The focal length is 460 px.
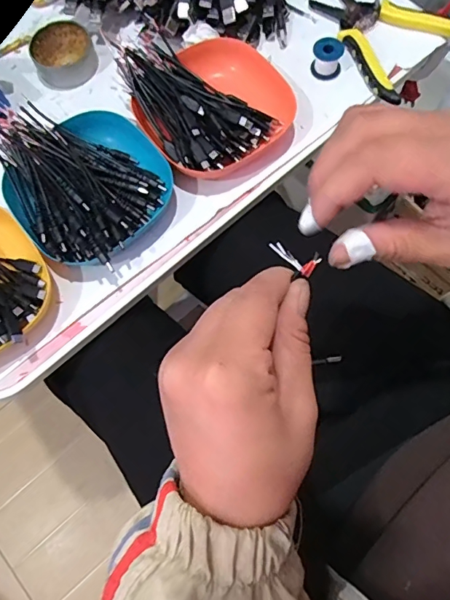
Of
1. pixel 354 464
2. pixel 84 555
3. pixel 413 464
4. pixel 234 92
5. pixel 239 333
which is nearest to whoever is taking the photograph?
pixel 239 333

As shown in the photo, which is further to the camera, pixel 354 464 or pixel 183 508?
pixel 354 464

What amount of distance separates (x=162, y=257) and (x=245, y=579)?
28.0 centimetres

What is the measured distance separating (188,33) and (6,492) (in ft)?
2.75

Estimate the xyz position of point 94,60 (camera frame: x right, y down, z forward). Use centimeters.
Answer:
(-13.8, -25.4, 48.2)

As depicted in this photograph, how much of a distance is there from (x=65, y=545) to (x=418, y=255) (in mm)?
871

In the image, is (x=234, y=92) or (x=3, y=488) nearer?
(x=234, y=92)

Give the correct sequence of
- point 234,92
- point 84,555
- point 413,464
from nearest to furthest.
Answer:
1. point 413,464
2. point 234,92
3. point 84,555

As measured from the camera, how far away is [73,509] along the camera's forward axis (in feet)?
2.83

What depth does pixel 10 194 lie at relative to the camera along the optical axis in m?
0.41

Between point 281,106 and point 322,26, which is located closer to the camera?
point 281,106

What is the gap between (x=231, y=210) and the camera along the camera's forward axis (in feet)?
1.40

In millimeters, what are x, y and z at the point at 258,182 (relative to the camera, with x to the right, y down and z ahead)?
(32, -113, 437)

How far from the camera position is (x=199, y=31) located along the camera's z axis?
1.489ft

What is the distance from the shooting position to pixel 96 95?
47.4 cm

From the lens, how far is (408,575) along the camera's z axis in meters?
0.20

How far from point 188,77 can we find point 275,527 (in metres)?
0.40

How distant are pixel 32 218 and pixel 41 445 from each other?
641 millimetres

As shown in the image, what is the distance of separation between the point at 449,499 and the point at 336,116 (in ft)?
1.17

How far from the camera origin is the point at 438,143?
0.19 m

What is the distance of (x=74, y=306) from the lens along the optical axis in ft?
1.33

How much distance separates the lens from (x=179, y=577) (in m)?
0.19

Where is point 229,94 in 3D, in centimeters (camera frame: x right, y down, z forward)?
(0.4, -20.2, 44.8)
